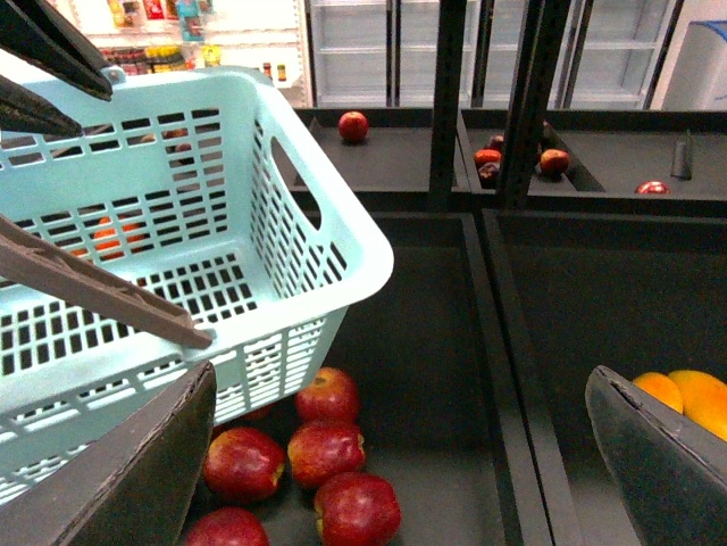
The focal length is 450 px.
Question: Estimate the distance from the camera to the basket at pixel x=331, y=262.
Answer: 34.2cm

Question: Is pixel x=337, y=480 further back in the scene than pixel x=39, y=274? True or false?
Answer: true

Question: Estimate depth: pixel x=178, y=272.
Answer: 49.5cm

Question: How much farther from the viewer is pixel x=535, y=80 than pixel x=135, y=356?
Answer: 55.3cm

Question: Tell me: pixel x=683, y=429 or pixel x=377, y=255, which is nearer the camera?
Answer: pixel x=683, y=429

Question: How far do you reckon pixel x=39, y=274 is from pixel x=683, y=429?
Answer: 21.4cm

Question: how far is it pixel x=535, y=80 to the basket at pixel x=331, y=262
Answer: 62.5cm

